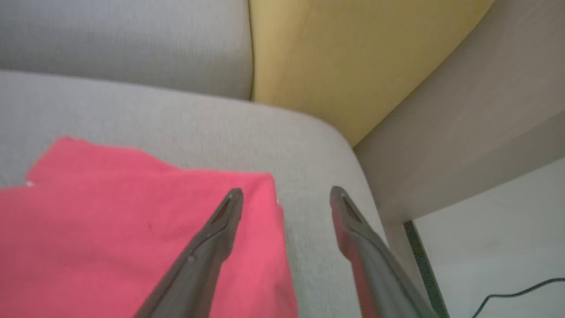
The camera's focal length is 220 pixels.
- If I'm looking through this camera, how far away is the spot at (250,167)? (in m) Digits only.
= 0.260
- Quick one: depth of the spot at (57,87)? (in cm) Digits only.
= 23.1
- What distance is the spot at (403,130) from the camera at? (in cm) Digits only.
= 48.5
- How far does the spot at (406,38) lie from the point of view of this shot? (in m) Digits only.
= 0.322
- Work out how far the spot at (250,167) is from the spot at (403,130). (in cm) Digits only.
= 39.4
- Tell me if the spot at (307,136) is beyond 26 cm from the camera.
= yes
